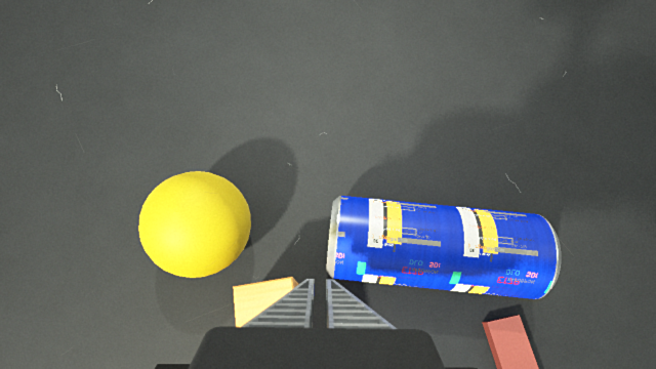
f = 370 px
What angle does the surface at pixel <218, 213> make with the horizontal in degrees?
38

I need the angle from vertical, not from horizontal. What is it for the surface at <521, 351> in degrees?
90

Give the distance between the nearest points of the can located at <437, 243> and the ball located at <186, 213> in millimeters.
51

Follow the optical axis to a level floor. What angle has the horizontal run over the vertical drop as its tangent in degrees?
20

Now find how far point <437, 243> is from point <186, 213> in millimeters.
142

